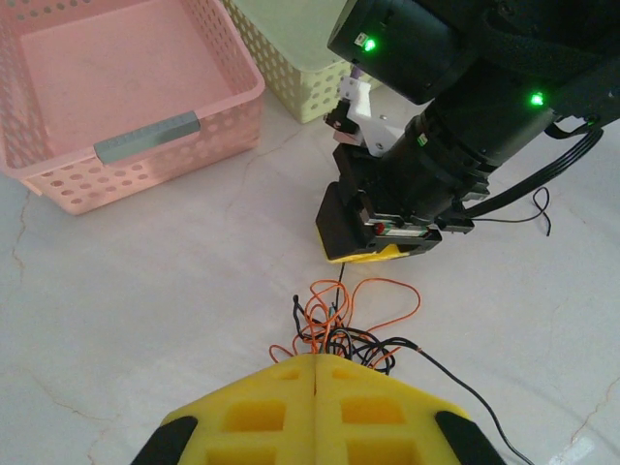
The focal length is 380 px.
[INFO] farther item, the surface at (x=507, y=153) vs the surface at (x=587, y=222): the surface at (x=587, y=222)
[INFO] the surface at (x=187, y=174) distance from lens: 37 cm
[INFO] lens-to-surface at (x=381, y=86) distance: 43 cm
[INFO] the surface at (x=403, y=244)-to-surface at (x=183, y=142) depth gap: 6 cm
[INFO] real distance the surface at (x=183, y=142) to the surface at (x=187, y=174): 6 cm
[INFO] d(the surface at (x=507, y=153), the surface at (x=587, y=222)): 24 cm
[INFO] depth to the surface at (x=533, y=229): 36 cm
